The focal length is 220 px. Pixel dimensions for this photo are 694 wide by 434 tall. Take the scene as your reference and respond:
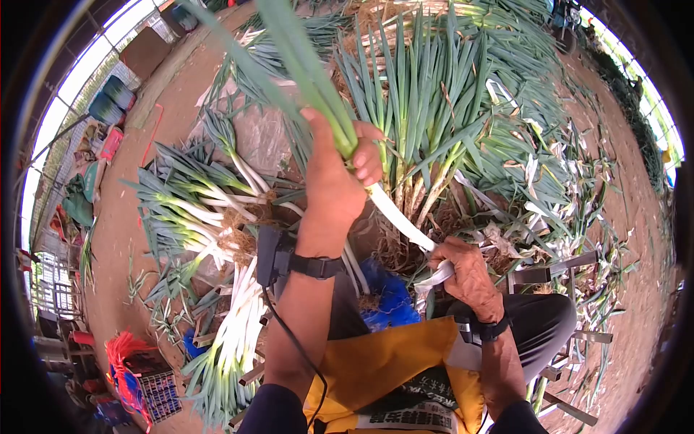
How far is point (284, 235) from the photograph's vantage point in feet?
0.80

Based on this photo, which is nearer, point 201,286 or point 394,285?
point 394,285

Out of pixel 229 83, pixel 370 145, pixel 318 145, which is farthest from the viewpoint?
pixel 229 83

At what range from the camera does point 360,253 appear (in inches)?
31.40

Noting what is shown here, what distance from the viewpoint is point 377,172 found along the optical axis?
9.98 inches

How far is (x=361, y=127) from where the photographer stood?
231mm

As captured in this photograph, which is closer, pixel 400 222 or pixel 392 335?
pixel 400 222

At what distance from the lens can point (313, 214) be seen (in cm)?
23.0

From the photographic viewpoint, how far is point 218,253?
0.74 meters

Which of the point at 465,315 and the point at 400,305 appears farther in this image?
the point at 400,305

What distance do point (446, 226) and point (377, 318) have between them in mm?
422

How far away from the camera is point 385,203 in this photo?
289 mm

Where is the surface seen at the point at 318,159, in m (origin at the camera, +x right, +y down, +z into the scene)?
(-0.032, -0.059, 0.216)

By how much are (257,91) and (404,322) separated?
4.393 ft

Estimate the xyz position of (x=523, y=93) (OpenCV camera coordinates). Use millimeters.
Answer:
(694, -500, 583)

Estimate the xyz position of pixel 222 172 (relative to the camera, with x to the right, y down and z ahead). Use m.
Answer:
(-0.587, -0.210, 0.883)

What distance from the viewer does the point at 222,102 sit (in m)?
1.09

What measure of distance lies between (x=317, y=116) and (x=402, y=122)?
0.59 metres

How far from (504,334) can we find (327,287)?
0.973 ft

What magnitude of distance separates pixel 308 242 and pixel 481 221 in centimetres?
75.4

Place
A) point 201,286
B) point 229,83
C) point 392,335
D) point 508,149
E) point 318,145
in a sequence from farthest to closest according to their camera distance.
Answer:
point 229,83, point 201,286, point 508,149, point 392,335, point 318,145

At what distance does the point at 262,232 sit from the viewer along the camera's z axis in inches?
9.45

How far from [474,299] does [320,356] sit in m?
0.24
